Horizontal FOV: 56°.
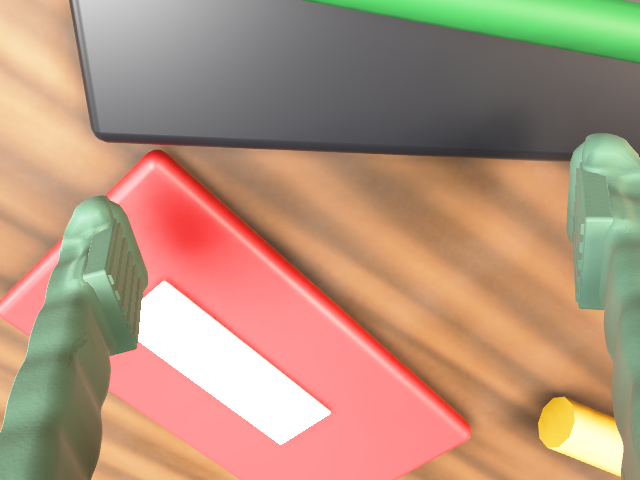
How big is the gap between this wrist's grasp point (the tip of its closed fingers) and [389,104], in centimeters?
3.7

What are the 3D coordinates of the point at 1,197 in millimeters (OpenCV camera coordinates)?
(-114, -15, 215)

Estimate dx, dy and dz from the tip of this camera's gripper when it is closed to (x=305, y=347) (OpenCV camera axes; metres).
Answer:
(-0.013, 0.049, 0.056)

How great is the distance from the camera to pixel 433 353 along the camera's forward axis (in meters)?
0.247

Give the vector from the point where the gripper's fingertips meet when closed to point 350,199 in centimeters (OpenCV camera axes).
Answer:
(0.4, -0.7, 3.5)

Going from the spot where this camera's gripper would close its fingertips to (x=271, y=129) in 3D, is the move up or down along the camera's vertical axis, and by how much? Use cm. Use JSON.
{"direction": "up", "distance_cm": 2.7}

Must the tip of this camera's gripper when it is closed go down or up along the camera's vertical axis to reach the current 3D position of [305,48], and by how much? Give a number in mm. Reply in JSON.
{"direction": "up", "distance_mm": 48}

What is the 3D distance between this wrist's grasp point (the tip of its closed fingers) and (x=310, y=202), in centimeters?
3.8

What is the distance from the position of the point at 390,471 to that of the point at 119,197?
169mm

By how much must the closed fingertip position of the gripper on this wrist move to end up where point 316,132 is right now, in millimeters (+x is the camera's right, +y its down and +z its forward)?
(-8, -26, 11)

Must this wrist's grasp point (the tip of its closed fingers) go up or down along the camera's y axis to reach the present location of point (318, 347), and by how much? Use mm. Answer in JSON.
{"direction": "down", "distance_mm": 49}

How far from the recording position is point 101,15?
0.171m

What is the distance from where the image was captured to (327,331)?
0.228 meters

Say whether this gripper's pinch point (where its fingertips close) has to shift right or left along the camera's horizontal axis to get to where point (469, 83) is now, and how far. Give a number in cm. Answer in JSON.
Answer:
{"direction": "right", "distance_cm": 3.7}

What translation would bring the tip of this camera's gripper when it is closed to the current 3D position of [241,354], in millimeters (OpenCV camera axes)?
(-38, 52, 56)

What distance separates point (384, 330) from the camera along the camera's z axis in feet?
0.791

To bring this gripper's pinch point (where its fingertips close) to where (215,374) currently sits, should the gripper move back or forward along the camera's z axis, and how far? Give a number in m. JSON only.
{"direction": "forward", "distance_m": 0.062}

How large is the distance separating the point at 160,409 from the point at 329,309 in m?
0.089

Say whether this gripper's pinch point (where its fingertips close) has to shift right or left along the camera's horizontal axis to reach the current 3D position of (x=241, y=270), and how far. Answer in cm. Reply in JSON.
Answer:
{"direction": "left", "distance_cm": 3.5}

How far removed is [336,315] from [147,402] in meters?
0.091
